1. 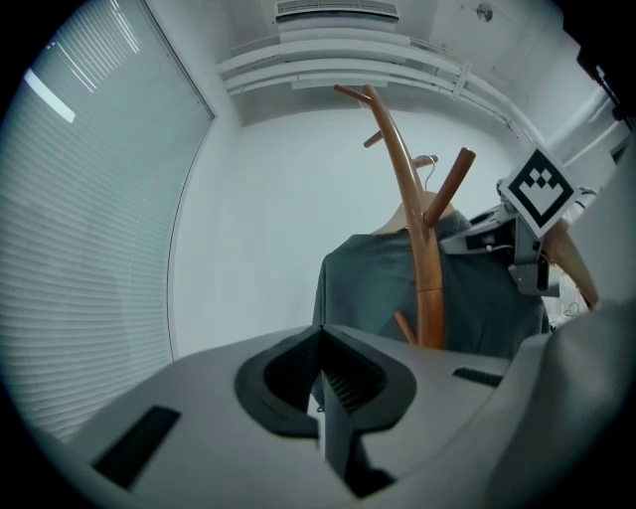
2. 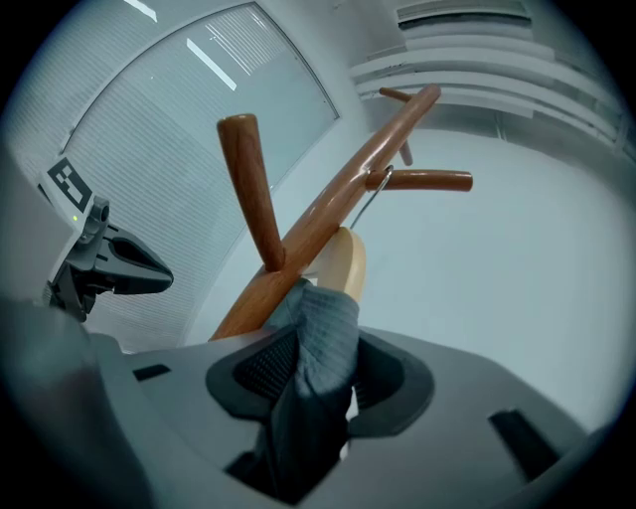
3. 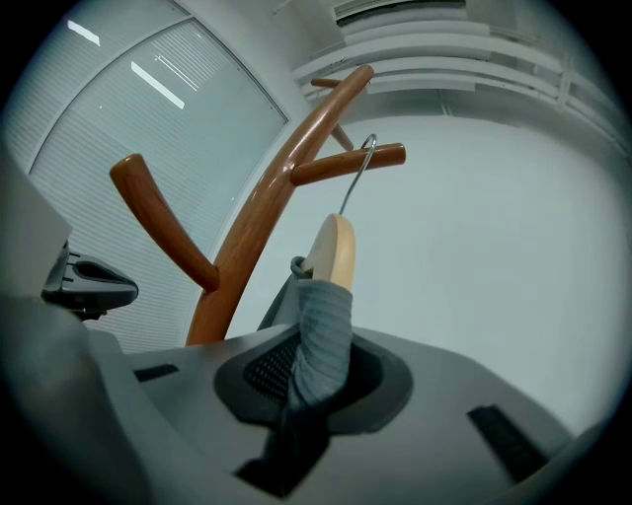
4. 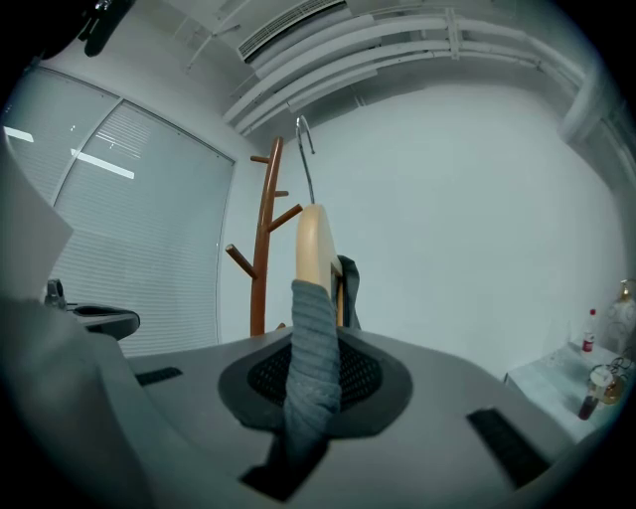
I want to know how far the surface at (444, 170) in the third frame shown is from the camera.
about 0.479m
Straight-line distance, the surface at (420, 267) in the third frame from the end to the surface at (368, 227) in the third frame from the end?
about 0.286m
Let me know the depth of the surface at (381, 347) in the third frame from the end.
about 0.066m
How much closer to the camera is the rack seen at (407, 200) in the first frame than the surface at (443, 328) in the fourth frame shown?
0.291m
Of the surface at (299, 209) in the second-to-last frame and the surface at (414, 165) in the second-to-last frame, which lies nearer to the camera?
the surface at (414, 165) in the second-to-last frame
